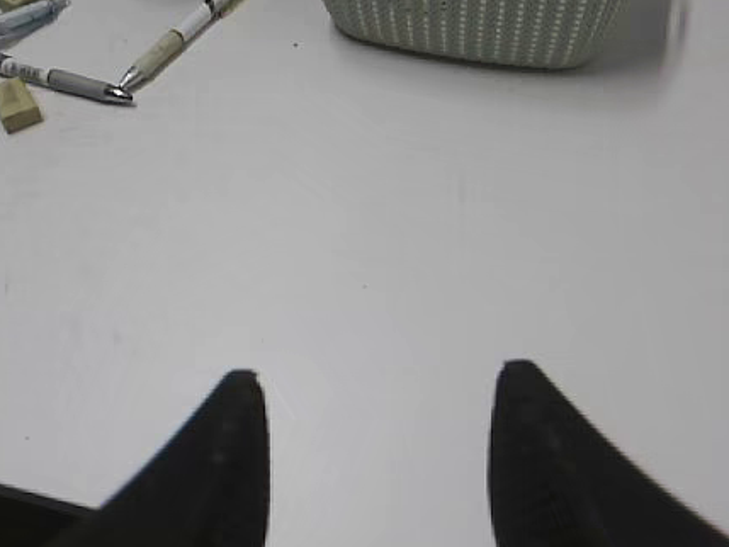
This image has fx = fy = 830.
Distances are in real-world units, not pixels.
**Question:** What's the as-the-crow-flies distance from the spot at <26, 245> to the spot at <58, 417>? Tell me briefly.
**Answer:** They're about 106 millimetres apart.

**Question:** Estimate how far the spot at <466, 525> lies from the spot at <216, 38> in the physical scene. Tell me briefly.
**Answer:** Best guess: 348 millimetres.

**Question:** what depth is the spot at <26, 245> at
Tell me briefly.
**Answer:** It's 438 millimetres away.

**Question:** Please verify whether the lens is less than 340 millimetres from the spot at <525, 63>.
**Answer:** no

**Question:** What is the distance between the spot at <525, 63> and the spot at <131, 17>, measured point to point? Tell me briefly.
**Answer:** 259 millimetres or so.

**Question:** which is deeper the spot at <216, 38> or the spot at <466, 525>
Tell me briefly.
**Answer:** The more distant is the spot at <216, 38>.

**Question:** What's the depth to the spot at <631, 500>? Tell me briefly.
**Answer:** 82 millimetres.

